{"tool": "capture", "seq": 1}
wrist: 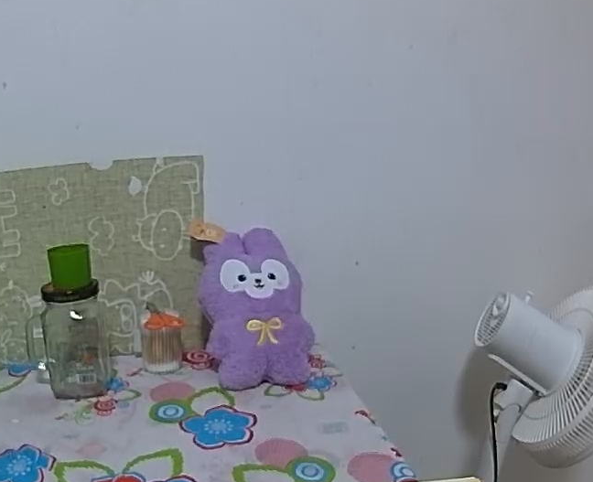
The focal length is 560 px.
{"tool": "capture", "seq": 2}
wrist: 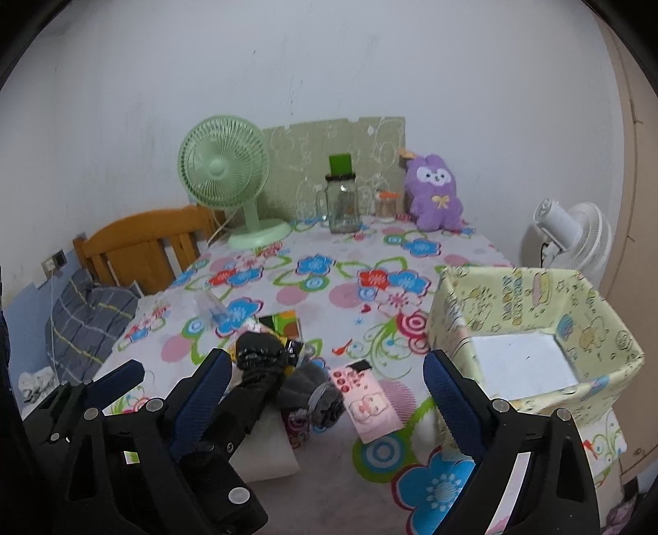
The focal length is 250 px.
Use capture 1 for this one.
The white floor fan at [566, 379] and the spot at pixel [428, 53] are 51.8 cm apart.
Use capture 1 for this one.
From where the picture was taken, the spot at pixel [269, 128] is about 78.8 cm away.
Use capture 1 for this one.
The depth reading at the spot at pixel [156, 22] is 72.2 cm.
